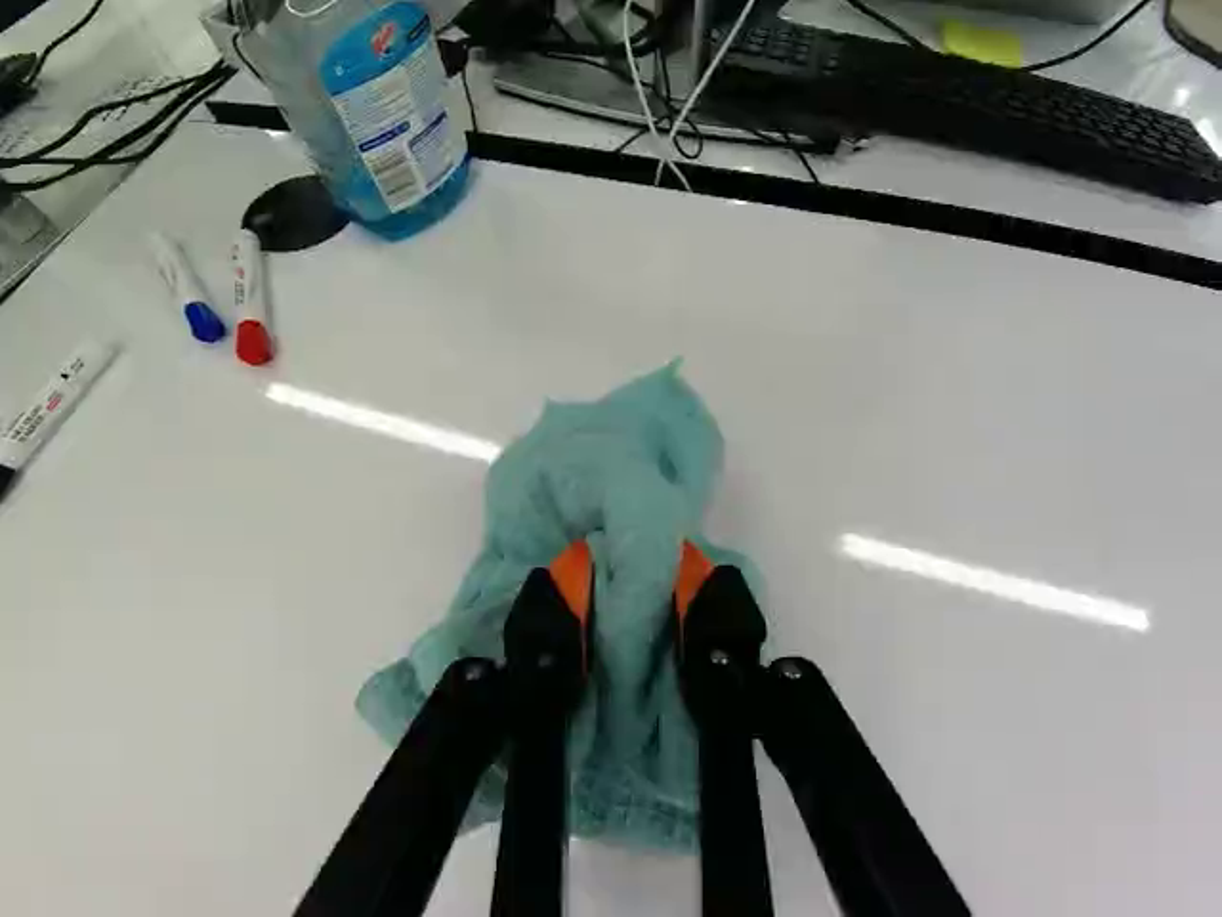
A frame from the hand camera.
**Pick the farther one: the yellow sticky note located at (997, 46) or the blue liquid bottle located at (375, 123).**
Checking the yellow sticky note located at (997, 46) against the blue liquid bottle located at (375, 123), the farther from the camera turns out to be the yellow sticky note.

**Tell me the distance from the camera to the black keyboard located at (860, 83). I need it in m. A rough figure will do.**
Relative to the camera, the black keyboard located at (860, 83) sits at a depth of 0.36 m.

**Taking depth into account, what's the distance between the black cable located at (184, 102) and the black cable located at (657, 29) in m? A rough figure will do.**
As the crow flies, the black cable located at (184, 102) to the black cable located at (657, 29) is 0.49 m.

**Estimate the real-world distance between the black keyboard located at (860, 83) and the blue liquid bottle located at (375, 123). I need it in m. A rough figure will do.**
The black keyboard located at (860, 83) and the blue liquid bottle located at (375, 123) are 0.37 m apart.

